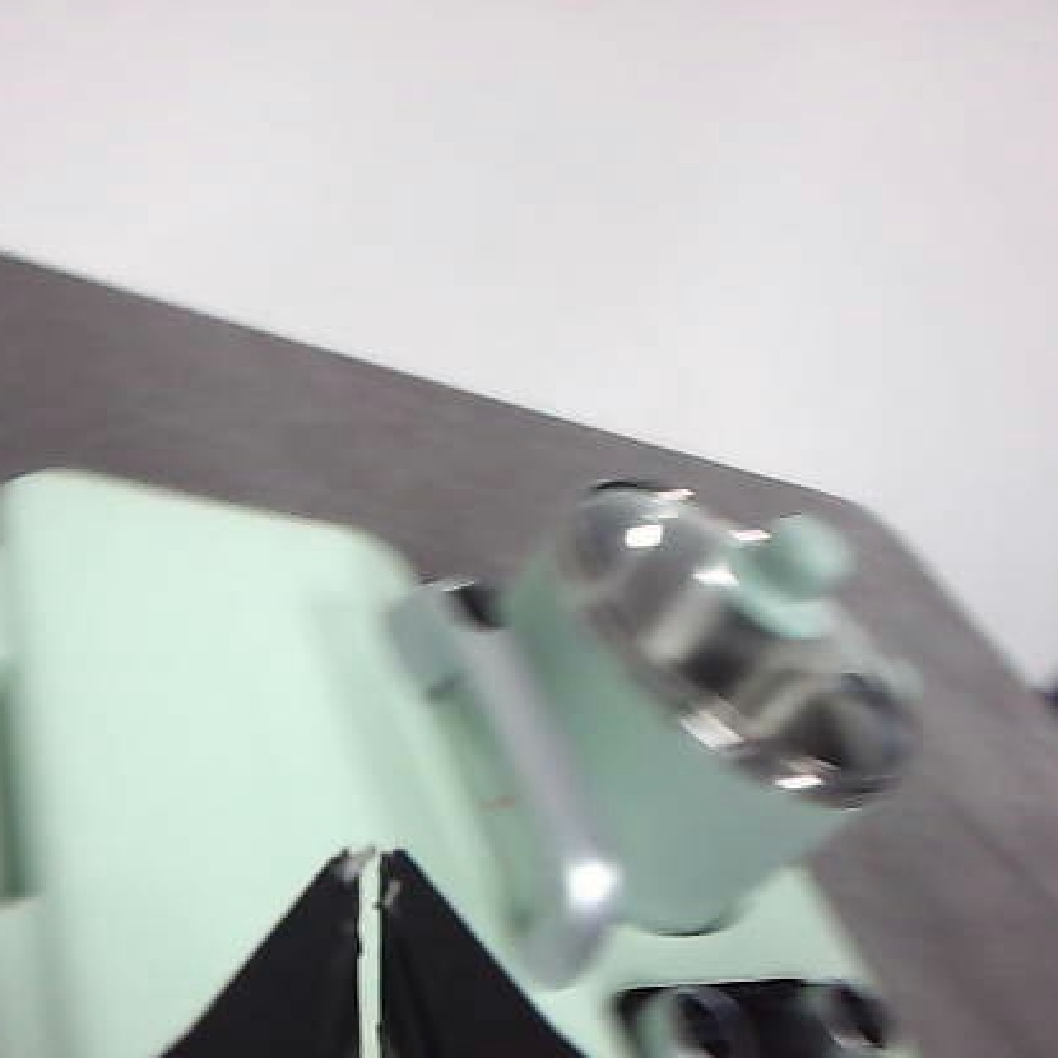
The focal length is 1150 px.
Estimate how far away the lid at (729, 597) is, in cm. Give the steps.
Real span ~ 14.8 cm
Endpoints: (623, 486), (898, 773)
Span in pixels = sqrt((898 - 623)**2 + (773 - 486)**2) = 397 px
Depth = focal length * real span / span in pixels = 1150 * 14.8 / 397 = 42.9 cm
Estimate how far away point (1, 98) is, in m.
0.612
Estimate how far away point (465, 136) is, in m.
0.707
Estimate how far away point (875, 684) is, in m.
0.456
